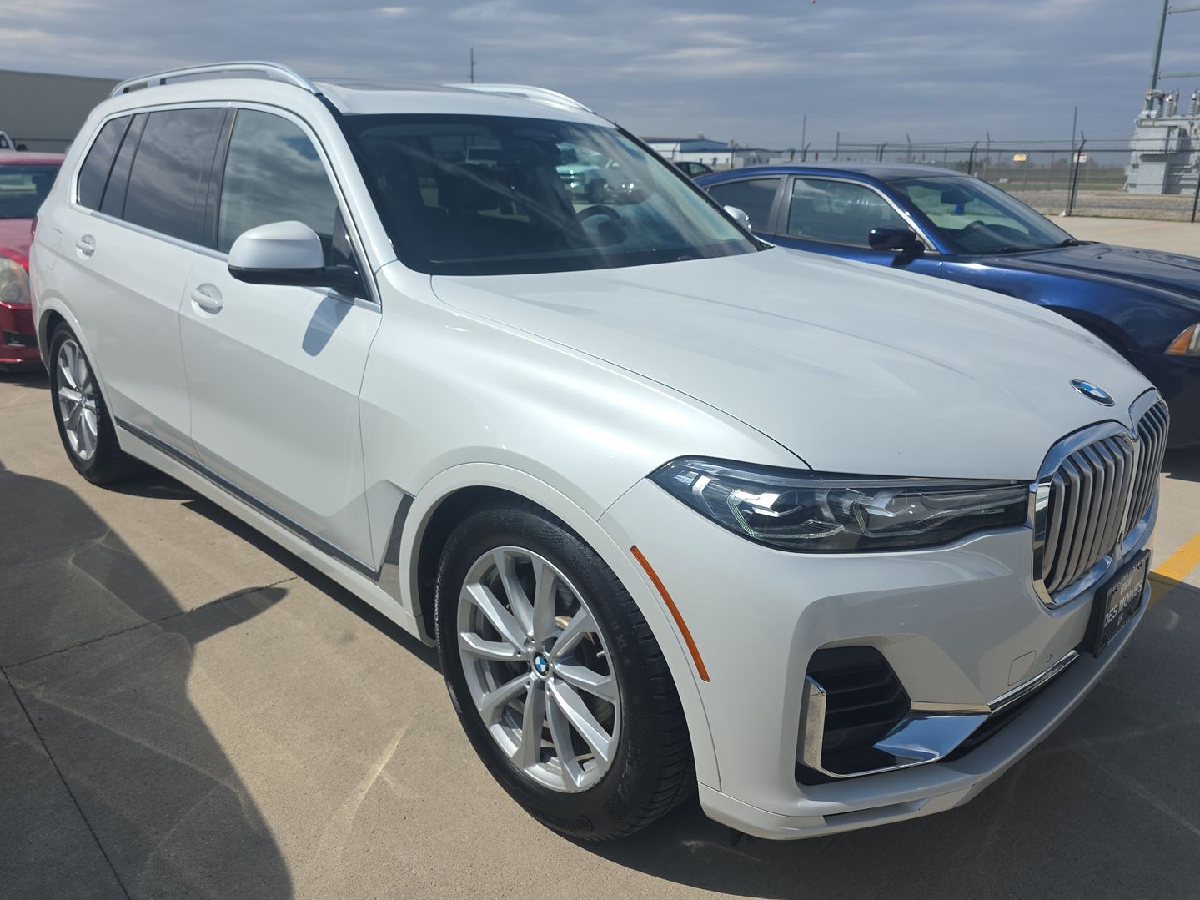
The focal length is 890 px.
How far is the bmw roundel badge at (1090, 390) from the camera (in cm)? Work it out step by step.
Edges: (1071, 380), (1114, 404)
Physical size ≈ 10.7 cm
Size in the image = √((1114 - 1071)² + (404 - 380)²) = 49 px
Depth = focal length × physical size / size in the image = 890 × 10.7 / 49 = 194.3 cm
